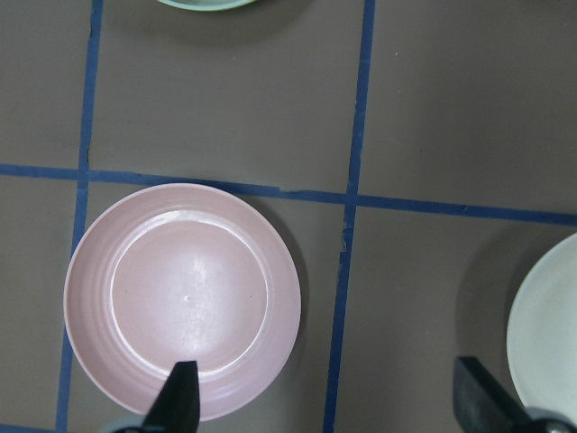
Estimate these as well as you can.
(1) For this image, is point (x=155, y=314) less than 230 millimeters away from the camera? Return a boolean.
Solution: false
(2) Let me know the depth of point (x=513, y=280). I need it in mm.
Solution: 375 millimeters
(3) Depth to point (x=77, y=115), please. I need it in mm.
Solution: 379 millimeters
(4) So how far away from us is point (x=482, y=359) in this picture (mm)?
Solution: 378 millimeters
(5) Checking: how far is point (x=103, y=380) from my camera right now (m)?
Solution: 0.363 meters
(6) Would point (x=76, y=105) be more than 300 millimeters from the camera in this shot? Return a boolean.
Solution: true
